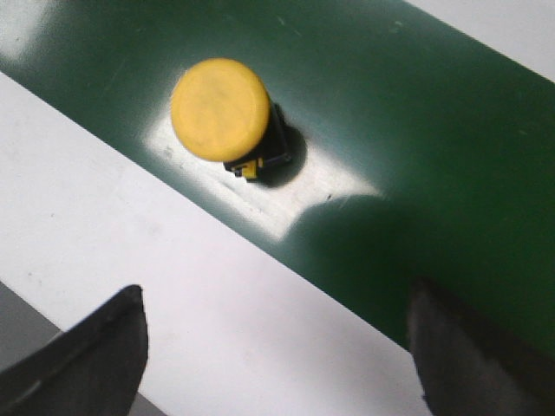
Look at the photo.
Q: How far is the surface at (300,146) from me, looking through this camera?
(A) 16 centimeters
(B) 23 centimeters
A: (B)
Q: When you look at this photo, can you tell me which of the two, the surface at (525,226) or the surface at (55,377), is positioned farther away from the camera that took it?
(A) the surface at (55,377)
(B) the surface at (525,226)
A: (B)
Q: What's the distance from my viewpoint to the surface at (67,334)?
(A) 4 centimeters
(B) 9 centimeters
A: (B)
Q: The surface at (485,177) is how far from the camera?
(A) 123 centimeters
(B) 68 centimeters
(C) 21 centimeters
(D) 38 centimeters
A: (C)
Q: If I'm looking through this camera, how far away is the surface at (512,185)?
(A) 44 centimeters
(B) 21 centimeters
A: (B)
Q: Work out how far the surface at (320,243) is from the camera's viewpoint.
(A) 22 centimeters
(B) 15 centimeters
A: (A)
